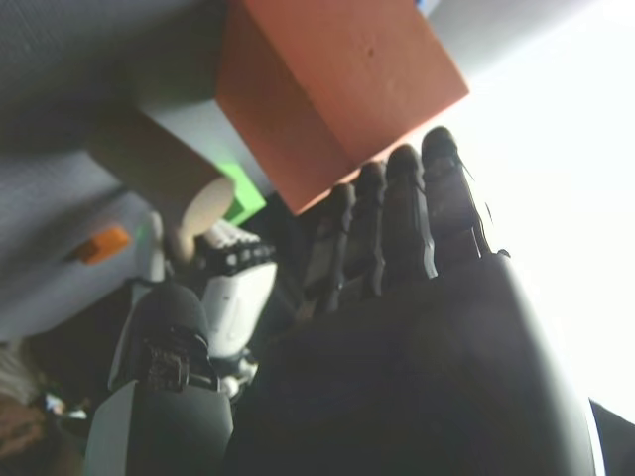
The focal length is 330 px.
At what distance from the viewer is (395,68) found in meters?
0.18

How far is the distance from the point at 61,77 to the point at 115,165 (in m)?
0.05

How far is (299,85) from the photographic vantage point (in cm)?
15.9

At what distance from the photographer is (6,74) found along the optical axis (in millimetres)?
120

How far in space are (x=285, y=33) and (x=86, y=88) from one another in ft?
0.32

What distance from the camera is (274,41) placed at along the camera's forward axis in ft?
0.52

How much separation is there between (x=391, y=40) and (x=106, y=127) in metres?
0.17

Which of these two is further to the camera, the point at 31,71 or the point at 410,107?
the point at 410,107

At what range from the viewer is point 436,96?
191 mm

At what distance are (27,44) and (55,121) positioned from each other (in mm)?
51

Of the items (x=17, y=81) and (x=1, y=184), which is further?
(x=1, y=184)

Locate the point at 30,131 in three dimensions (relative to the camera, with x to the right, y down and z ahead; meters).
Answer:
(-0.148, -0.059, 0.153)

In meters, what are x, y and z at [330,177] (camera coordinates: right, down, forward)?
(-0.005, -0.042, 0.181)

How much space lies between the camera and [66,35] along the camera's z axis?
12.2cm

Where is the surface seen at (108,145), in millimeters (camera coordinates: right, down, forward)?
(-128, -60, 180)

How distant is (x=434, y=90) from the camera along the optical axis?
0.625 ft

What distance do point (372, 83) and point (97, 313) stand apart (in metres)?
0.77

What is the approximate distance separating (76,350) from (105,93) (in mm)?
725

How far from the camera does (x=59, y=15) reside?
11.4 cm

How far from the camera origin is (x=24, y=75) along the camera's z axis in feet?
0.41
